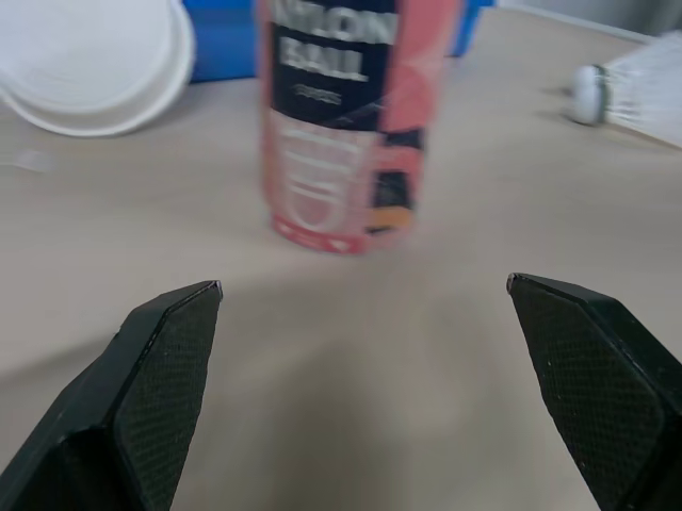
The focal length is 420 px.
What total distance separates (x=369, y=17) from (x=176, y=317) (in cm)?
9.7

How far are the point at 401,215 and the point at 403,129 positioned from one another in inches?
1.47

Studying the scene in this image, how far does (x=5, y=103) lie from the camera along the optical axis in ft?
0.79

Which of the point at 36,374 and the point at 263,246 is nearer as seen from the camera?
the point at 36,374

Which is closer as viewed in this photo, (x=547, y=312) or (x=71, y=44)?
(x=547, y=312)

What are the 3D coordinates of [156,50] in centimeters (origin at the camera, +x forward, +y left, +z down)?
(22.0, 9.9, -10.9)

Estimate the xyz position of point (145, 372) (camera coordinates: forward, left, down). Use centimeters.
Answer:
(6.4, 3.0, 1.8)

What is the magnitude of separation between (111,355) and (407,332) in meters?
0.09

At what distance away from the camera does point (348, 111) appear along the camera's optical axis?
135 millimetres

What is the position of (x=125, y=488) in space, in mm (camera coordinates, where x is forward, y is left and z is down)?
(58, 31, 33)

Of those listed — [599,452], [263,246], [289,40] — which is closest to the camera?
[599,452]

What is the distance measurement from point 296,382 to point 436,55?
0.351 ft

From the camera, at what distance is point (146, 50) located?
219 millimetres

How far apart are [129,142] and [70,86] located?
0.04 metres

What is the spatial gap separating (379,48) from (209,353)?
0.10 meters

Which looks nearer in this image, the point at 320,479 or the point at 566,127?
the point at 320,479

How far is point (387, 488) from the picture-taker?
0.10 m

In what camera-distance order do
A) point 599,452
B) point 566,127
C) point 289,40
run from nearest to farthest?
point 599,452, point 289,40, point 566,127

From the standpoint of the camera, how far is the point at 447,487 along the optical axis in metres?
0.10

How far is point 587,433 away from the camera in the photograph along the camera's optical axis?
71mm

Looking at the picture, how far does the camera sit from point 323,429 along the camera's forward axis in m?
0.11

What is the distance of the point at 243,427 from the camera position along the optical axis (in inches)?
3.95

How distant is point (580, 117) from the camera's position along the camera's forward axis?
306 millimetres
